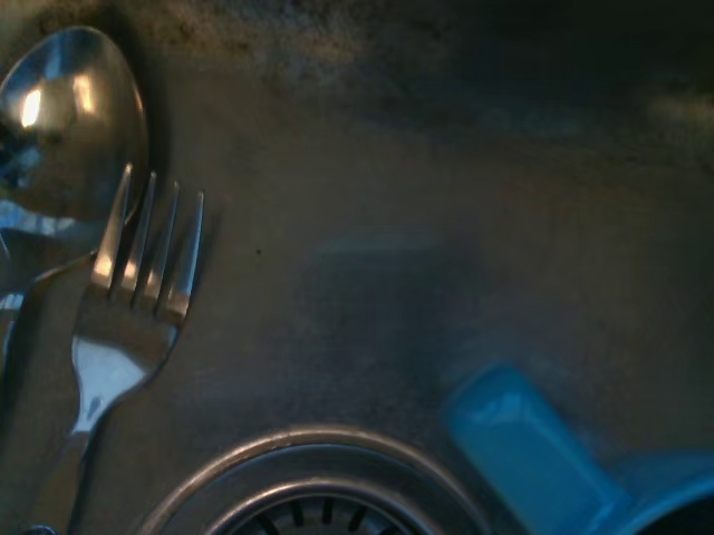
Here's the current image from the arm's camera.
If I'm looking through this camera, how far away is the point at 308,224 in inches? Format: JSON
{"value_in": 7.7}
What's the spatial distance between the point at 364,236 and the point at 468,184 in inches? Format: JSON
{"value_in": 1.4}
how about the point at 462,187, is it farther than 3.4 inches from the camera
Format: JSON
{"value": true}
The point at 307,270 and the point at 384,153: distance in inches? Format: JSON
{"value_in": 1.6}
Tell me if the point at 364,236 is beyond 4 inches from the camera. Format: JSON
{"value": true}
For this image, determine the depth of the point at 384,153. Give it in inches. Format: JSON
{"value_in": 7.8}
Depth estimate for the point at 307,270, please. Give it in inches. Format: JSON
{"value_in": 7.7}
Please tell me the depth of the point at 262,173 as seen from the camera. Give it in inches. Format: JSON
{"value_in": 7.8}
